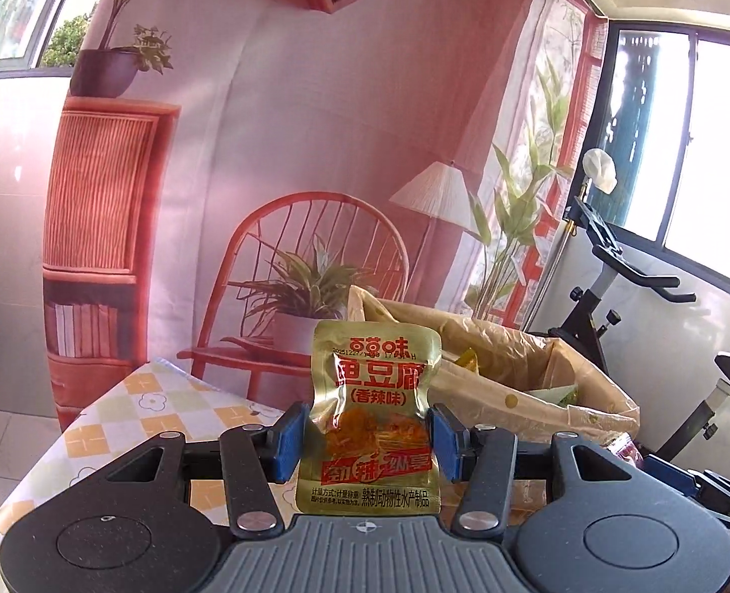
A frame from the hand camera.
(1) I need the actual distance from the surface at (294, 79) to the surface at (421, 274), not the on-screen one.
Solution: The 3D distance between the surface at (294, 79) and the surface at (421, 274) comes to 0.499 m.
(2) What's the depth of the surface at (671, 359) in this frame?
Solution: In this image, the depth of the surface at (671, 359) is roughly 1.033 m.
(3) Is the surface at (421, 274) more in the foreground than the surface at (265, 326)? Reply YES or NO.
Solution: NO
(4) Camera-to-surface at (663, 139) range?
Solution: The distance between the camera and the surface at (663, 139) comes out to 1.226 m.
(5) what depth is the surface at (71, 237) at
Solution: From the viewpoint of this photo, the surface at (71, 237) is 0.468 m away.
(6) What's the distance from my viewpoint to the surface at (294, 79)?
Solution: Measured from the camera, the surface at (294, 79) is 0.559 m away.
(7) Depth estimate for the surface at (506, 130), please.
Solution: Measured from the camera, the surface at (506, 130) is 0.801 m away.
